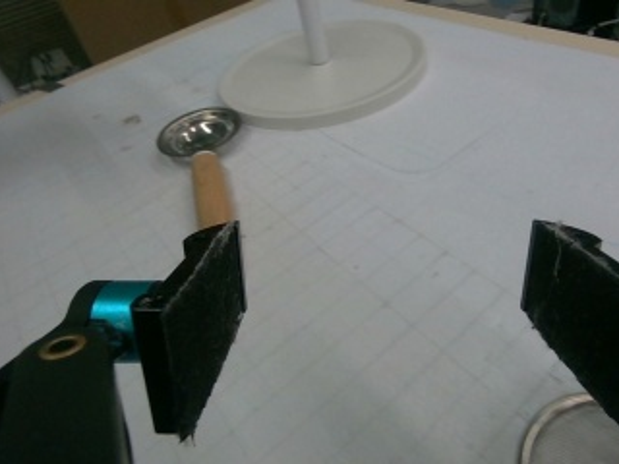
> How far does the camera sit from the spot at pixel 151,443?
194 mm
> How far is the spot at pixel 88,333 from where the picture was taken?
64 mm
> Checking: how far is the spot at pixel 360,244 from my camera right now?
249 mm
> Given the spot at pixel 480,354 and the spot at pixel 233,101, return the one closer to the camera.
the spot at pixel 480,354
